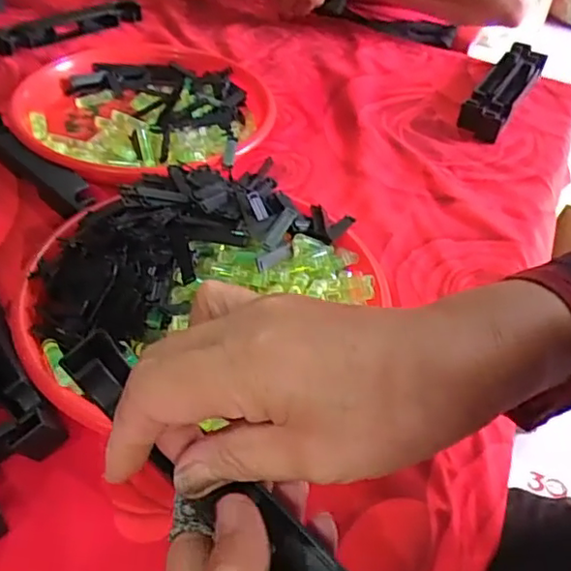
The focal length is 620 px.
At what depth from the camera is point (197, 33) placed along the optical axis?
29.96 inches

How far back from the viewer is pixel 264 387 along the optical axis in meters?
0.20

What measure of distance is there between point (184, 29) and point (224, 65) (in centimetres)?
13.8

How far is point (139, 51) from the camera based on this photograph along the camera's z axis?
26.95 inches

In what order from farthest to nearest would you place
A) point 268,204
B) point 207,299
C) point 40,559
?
point 268,204 → point 40,559 → point 207,299

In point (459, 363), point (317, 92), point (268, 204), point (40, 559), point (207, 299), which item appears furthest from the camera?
point (317, 92)

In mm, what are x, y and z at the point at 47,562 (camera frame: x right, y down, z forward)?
(-125, 146, 326)

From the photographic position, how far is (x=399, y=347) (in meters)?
0.21

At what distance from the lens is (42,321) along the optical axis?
1.340 feet

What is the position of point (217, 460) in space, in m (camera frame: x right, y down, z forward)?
(-0.026, 0.065, 0.232)

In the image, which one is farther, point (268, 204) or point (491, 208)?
point (491, 208)

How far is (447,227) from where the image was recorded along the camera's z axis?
55.4 centimetres

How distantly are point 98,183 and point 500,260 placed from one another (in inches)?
14.06

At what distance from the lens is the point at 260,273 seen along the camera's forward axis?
1.425 feet

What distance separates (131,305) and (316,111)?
0.37 metres

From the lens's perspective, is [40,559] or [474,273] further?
[474,273]

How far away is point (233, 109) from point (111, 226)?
0.24m

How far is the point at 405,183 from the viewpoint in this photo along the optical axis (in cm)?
60.1

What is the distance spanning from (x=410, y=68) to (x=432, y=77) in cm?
3.2

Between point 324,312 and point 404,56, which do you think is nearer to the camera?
point 324,312

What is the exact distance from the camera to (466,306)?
0.817 feet

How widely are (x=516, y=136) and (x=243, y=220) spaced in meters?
0.38

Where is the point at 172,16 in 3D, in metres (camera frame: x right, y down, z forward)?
(-0.145, -0.346, 0.800)
